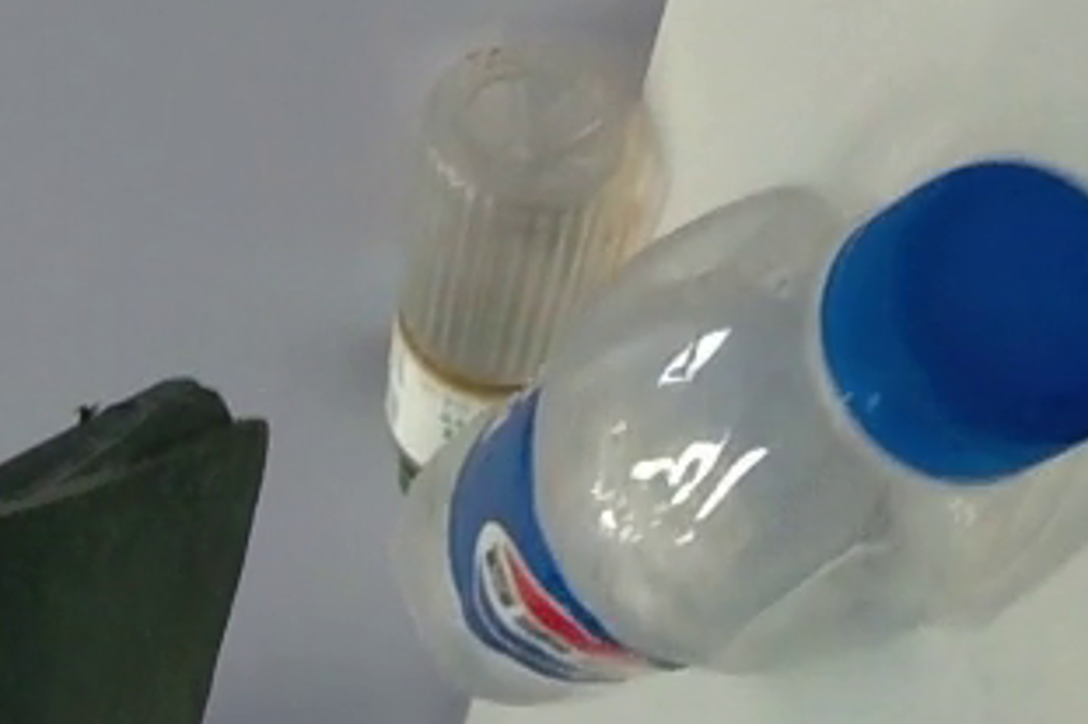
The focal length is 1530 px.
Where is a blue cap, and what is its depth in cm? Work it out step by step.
Location: (984, 285)
Opposite edges: (920, 186), (1053, 451)
Size in the image = sqrt((1053 - 920)**2 + (451 - 186)**2) = 297 px
Actual size ~ 2.8 cm
Depth = focal length * actual size / size in the image = 1530 * 2.8 / 297 = 14.4 cm
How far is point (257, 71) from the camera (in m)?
0.349
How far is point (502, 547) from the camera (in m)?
0.241
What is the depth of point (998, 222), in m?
0.146
